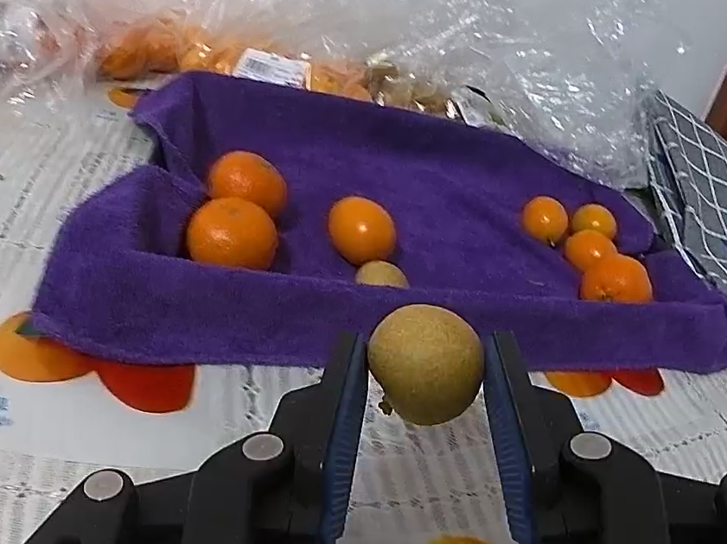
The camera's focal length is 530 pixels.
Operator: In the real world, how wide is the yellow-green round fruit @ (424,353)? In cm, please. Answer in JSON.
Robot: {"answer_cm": 2.4}
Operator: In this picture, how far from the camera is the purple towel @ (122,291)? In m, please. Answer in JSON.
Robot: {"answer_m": 0.170}
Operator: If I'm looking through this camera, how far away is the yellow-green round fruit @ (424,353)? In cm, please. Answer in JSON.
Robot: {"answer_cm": 11.1}
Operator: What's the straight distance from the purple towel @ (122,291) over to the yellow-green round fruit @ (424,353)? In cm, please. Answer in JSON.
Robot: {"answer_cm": 12.5}
